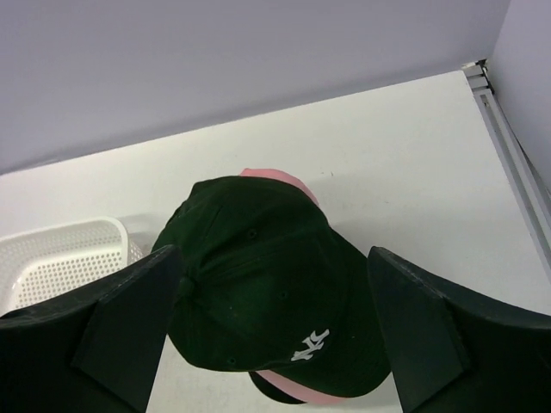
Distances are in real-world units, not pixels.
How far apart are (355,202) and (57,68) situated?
577 millimetres

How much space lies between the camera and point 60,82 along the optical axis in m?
0.628

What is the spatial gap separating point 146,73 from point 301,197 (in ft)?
1.540

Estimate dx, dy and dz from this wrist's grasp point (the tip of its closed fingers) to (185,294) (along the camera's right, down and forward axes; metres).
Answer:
(-0.061, 0.046, 0.098)

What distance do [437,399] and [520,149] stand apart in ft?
1.918

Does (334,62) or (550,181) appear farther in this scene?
(334,62)

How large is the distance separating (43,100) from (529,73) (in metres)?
0.858

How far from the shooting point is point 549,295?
0.427m

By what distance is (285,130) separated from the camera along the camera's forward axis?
66.6 centimetres

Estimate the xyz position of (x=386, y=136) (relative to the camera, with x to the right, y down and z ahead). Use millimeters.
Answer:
(200, -122, 596)

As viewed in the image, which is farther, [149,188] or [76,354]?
[149,188]

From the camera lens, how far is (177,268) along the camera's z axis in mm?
147

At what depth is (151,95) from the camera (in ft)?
2.197

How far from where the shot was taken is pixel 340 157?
605 mm

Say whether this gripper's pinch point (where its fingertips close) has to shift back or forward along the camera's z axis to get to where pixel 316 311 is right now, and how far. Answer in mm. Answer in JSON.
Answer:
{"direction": "forward", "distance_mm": 122}

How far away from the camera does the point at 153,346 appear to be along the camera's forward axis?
11.8 centimetres

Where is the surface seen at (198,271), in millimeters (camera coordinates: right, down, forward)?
(-55, 48, 249)

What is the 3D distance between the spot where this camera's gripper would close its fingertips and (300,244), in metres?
0.122

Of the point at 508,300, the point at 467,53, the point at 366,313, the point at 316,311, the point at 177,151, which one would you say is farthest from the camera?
the point at 177,151

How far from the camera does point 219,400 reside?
48.3 cm

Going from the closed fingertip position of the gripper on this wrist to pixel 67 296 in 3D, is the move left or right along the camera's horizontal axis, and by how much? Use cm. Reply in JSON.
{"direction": "left", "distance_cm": 5.2}

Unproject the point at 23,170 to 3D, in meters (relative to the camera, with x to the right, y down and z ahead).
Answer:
(-0.634, -0.088, 0.850)

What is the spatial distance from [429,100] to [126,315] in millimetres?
639

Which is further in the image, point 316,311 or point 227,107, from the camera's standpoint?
point 227,107

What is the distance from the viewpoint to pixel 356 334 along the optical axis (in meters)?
0.309

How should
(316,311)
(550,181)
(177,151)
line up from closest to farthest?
1. (316,311)
2. (550,181)
3. (177,151)

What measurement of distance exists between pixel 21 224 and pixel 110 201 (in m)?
0.243
